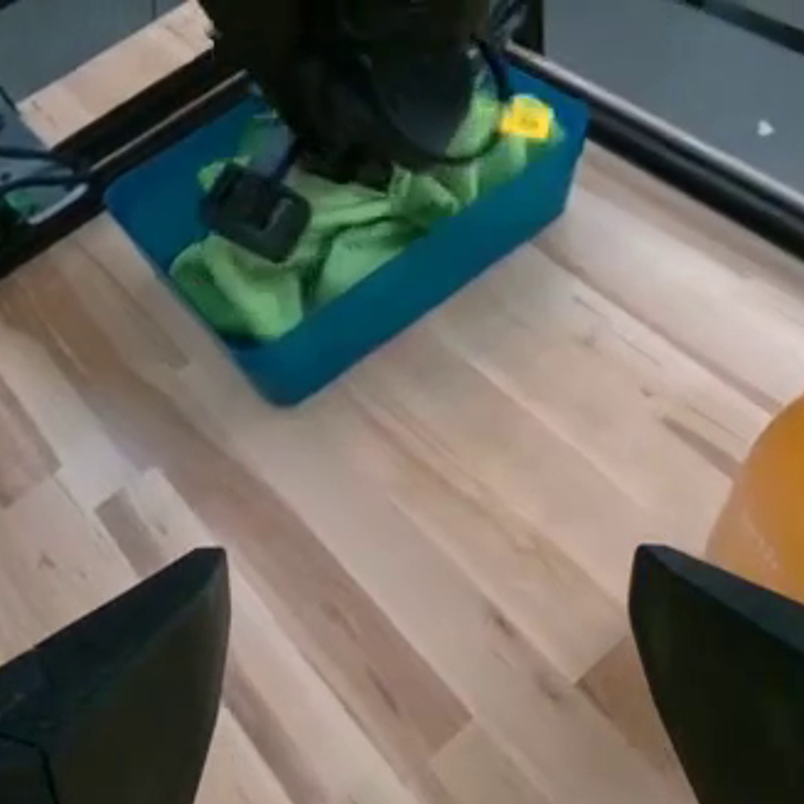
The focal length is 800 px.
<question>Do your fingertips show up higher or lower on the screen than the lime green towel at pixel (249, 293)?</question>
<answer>lower</answer>
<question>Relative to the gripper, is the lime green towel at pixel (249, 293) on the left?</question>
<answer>yes</answer>
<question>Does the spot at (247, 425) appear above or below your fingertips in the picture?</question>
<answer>above</answer>
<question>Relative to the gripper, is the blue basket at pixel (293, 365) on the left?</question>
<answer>yes</answer>
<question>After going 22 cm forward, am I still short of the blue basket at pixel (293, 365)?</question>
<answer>yes</answer>
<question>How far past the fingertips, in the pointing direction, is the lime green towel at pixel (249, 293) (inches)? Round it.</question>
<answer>roughly 13 in</answer>
